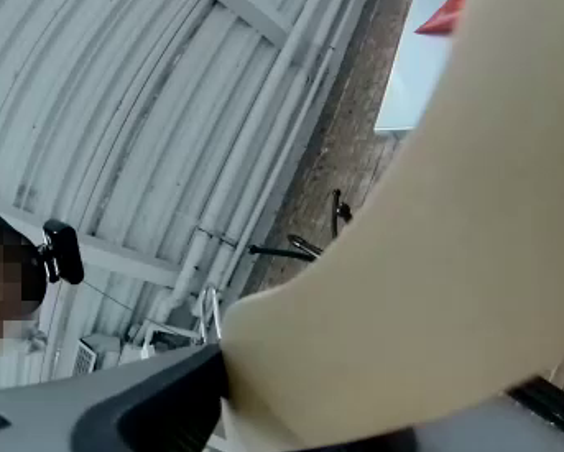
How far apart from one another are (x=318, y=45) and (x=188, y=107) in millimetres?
1031

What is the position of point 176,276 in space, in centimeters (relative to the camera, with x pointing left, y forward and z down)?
(67.3, 148.4, 33.3)

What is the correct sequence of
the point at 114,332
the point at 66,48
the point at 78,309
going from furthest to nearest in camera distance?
the point at 114,332
the point at 78,309
the point at 66,48

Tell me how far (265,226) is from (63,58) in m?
1.69

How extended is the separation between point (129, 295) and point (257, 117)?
1.49 meters

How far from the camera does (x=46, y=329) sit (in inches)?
46.84

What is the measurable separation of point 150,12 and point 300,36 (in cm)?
101.5

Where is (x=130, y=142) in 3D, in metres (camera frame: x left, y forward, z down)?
(0.942, 1.340, -0.541)

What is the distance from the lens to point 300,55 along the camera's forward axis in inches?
63.41

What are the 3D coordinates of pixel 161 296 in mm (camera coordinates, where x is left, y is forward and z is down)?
(763, 1439, 461)

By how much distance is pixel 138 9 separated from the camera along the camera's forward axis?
3.711ft

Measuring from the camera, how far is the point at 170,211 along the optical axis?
158.0cm

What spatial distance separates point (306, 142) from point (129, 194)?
4.104 feet

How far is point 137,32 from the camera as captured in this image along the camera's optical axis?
3.844 feet

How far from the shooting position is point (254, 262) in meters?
1.65

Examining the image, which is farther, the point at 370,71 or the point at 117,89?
the point at 370,71

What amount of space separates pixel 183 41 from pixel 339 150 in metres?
1.27

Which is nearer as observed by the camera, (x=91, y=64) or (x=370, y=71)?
(x=91, y=64)

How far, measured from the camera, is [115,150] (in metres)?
1.29

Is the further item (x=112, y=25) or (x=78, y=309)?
(x=78, y=309)

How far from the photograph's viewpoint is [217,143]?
166.7 cm

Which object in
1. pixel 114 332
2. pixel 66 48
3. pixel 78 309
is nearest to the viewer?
pixel 66 48

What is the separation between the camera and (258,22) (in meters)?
1.52
